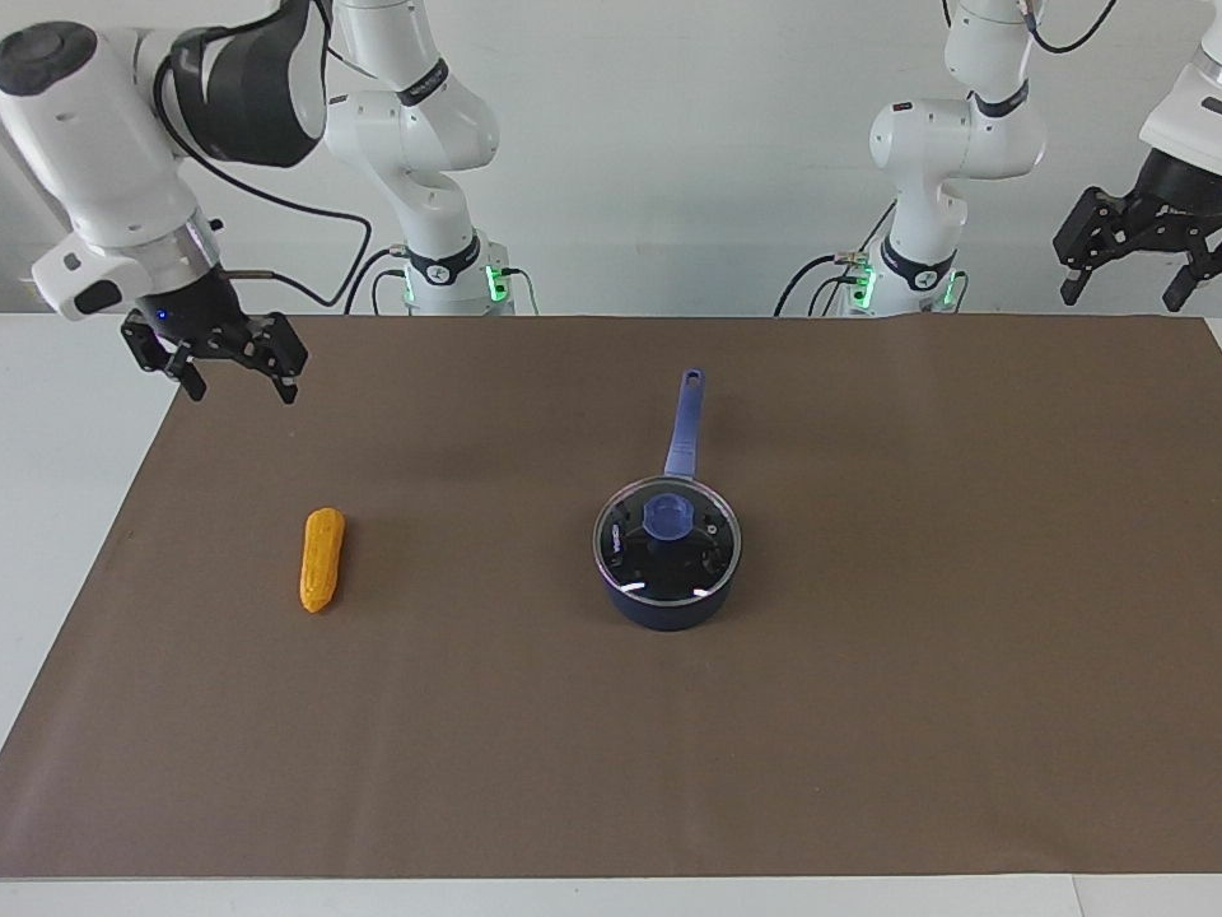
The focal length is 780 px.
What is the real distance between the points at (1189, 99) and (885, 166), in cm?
67.4
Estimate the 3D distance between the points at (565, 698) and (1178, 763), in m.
0.672
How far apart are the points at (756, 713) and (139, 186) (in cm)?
74.8
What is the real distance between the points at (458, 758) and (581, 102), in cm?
132.0
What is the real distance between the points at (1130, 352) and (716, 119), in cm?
94.3
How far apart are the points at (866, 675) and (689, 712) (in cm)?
20.9
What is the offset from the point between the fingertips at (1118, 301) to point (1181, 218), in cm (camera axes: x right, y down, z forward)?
0.3, -4.8, -8.0
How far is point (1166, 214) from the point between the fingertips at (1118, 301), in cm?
9.6
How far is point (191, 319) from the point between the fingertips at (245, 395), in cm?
14.2
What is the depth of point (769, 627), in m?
0.934
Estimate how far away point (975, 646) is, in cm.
92.1
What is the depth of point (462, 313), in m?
1.367
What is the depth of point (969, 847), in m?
0.790
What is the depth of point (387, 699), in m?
0.877
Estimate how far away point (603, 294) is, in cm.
204.9
